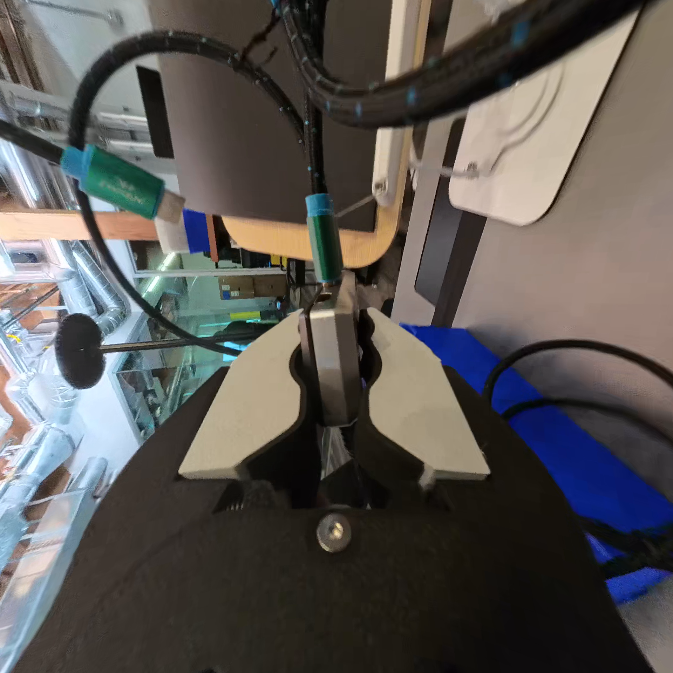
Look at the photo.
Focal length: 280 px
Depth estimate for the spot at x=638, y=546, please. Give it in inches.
About 5.8 in.
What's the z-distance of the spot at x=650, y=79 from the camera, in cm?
About 20.7 cm.
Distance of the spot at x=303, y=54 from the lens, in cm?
About 6.8 cm.
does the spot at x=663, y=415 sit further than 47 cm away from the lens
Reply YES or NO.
NO.
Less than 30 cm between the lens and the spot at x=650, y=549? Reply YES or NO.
YES.
